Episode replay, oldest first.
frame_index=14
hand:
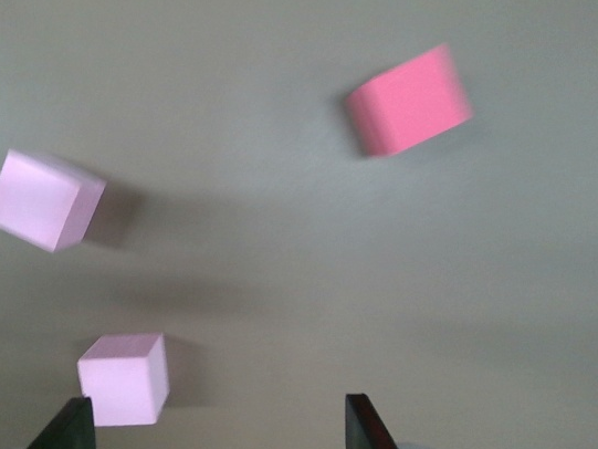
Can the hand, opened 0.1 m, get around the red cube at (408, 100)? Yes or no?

Yes.

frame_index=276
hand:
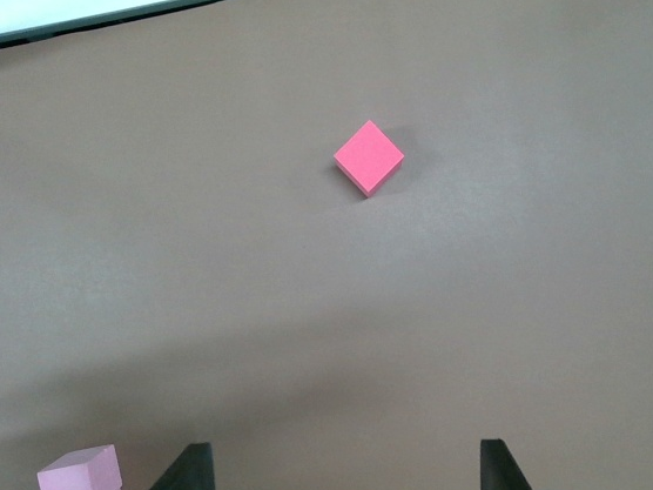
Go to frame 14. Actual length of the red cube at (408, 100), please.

Estimated 0.104 m.

